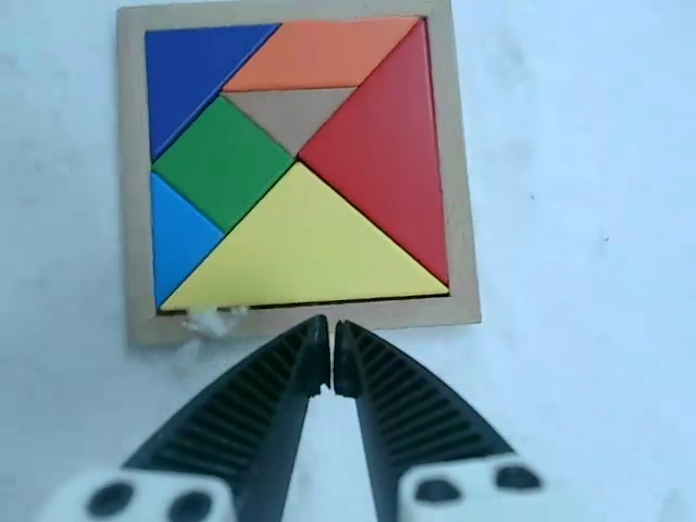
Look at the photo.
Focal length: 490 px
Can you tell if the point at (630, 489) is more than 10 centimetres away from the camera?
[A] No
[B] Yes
[B]
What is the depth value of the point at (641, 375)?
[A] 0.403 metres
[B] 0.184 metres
[B]
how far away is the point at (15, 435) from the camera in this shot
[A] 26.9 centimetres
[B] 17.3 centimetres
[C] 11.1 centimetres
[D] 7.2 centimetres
[B]
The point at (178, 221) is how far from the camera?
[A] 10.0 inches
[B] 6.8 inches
[B]
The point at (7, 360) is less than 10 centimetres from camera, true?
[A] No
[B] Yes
[A]
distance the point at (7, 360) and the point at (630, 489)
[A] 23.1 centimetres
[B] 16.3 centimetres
[A]
